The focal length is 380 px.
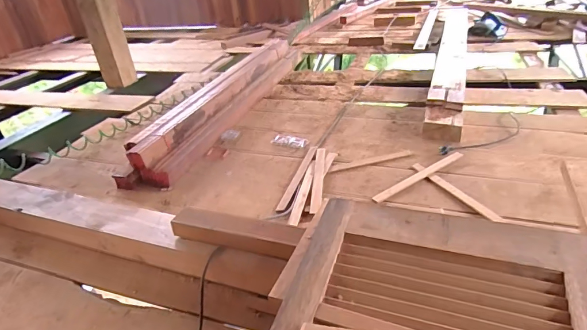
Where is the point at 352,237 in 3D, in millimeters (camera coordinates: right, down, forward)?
(118, 145, 773)

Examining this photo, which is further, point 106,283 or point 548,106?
point 548,106

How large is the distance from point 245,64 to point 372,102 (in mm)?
706

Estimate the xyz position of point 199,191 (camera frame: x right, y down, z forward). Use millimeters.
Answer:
(-316, 90, 1299)

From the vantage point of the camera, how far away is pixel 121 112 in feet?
6.783

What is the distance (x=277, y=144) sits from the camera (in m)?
1.524

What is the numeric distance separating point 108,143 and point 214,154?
52.6 centimetres

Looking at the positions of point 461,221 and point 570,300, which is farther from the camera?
point 461,221

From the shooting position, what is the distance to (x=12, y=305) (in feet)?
3.149

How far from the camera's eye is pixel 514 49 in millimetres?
2368

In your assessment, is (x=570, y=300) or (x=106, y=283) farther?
(x=106, y=283)

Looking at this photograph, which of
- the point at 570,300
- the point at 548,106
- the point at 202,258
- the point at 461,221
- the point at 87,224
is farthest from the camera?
the point at 548,106

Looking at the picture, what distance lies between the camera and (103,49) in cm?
230.5

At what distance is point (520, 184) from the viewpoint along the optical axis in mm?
1177

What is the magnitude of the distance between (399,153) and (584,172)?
588 mm

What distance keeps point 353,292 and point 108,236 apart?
71.7 centimetres

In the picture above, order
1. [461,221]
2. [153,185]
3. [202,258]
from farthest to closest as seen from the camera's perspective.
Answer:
[153,185] → [202,258] → [461,221]

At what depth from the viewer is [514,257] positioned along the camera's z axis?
2.257 feet

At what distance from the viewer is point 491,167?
1.283m

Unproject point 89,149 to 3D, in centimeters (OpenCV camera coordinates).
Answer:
(-84.9, -6.6, 160.6)

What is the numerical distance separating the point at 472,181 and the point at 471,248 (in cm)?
57.9

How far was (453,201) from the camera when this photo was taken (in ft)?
3.764

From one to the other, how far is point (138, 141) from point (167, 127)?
127 millimetres
